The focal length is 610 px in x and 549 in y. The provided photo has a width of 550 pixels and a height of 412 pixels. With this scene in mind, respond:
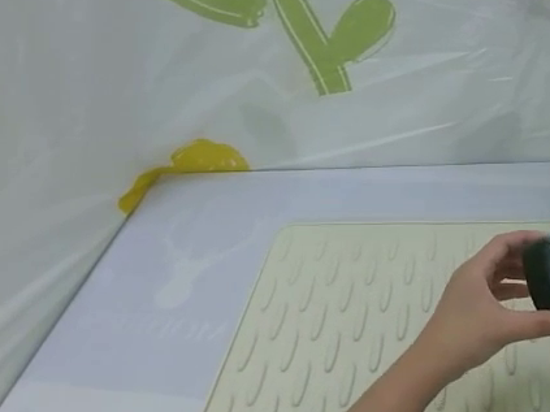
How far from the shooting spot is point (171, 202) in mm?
824

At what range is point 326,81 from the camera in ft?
2.336

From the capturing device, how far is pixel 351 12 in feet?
2.102

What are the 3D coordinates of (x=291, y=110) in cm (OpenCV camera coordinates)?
(1.7, -12.7, 75.3)

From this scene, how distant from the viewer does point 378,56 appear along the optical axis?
67.1 cm

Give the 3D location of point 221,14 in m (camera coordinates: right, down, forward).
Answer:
(-0.061, -0.231, 0.677)

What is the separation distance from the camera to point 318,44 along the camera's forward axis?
2.227ft

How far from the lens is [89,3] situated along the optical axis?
2.142 feet

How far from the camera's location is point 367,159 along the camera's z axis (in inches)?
31.00

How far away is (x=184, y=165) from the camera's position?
85.2 centimetres

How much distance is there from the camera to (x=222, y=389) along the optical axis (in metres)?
0.611
